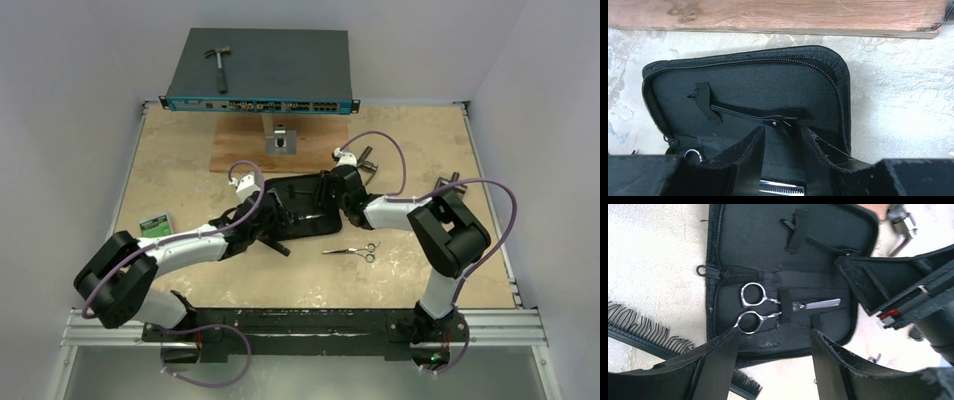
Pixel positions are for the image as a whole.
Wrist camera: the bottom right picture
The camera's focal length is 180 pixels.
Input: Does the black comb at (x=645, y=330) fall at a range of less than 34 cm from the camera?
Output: yes
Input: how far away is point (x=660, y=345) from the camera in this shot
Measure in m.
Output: 0.15
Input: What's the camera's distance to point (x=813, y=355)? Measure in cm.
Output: 14
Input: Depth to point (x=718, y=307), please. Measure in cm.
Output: 17
